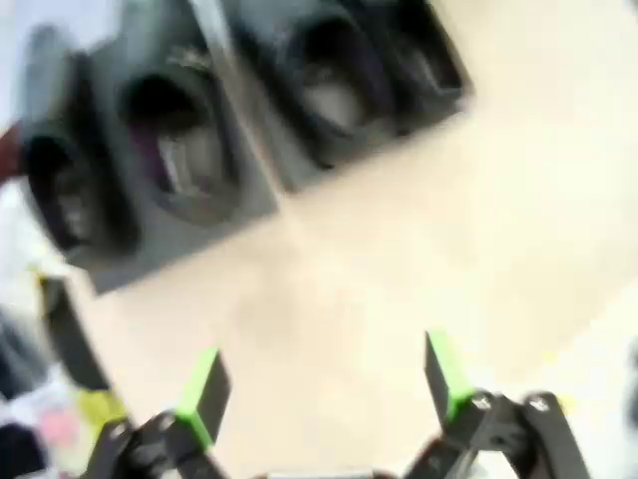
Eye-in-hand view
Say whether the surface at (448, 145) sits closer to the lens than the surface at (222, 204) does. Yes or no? No
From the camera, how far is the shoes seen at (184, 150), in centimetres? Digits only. 31.9
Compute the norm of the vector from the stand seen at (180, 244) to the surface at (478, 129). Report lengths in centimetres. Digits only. 38.1
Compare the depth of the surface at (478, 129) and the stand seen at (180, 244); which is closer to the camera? stand seen at (180, 244)
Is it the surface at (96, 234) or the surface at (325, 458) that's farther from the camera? surface at (325, 458)
